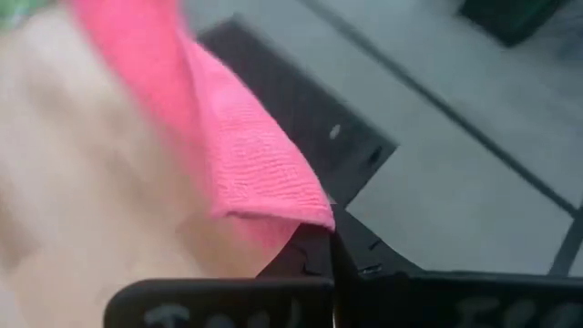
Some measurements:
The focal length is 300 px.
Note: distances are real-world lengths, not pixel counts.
how far away is pixel <395, 79> from pixel <297, 39>
=> I'd say 0.6 m.
What's the depth to pixel <297, 39>?
=> I'd say 1.7 m.
Which is nearer to us in this shot, pixel <504, 164> or pixel <519, 99>?
=> Pixel <504, 164> is closer to the camera.
What's the distance to pixel <512, 121> from the camera position?
=> Roughly 1.7 m from the viewpoint.
Looking at this photo, is pixel <347, 92> farther from the camera than pixel <227, 243>? (Y/N)
=> Y.
